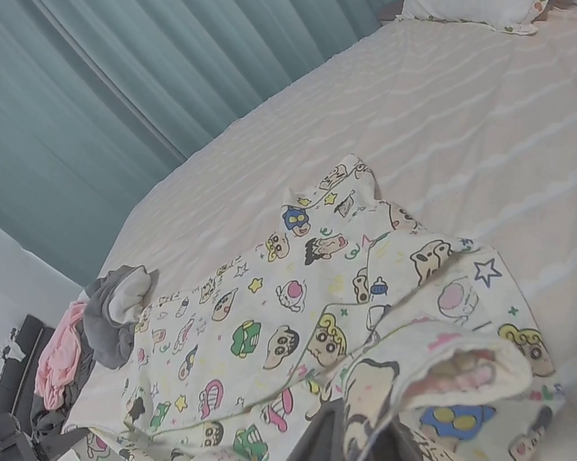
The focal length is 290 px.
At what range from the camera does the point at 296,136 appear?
695 millimetres

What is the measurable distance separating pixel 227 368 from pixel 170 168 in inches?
64.77

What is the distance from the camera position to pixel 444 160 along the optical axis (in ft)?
1.07

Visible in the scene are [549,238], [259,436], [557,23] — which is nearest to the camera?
[549,238]

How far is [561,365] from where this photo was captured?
13.0 centimetres

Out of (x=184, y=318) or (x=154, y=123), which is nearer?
(x=184, y=318)

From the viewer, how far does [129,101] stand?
1476mm

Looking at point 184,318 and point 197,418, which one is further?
point 184,318

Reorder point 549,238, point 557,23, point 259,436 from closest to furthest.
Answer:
1. point 549,238
2. point 259,436
3. point 557,23

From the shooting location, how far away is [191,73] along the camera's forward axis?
1.41 meters

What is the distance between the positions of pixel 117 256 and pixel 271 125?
824mm

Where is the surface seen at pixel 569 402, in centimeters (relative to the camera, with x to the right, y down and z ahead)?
(17.7, 11.1, 11.2)

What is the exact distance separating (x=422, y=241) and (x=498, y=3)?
2.141 feet

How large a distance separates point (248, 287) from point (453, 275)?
0.27 metres

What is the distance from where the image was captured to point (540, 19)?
405 mm

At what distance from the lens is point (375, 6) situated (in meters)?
1.28

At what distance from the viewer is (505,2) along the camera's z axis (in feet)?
1.41

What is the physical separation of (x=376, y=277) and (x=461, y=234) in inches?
3.77

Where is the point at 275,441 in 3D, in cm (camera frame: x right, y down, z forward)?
(-1.8, 18.2, 21.8)

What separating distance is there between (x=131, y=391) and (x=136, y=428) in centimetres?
10.9

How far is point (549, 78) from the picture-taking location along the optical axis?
290 mm

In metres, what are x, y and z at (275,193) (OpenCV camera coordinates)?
(-0.024, -0.067, 0.537)

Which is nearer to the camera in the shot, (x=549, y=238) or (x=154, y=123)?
(x=549, y=238)
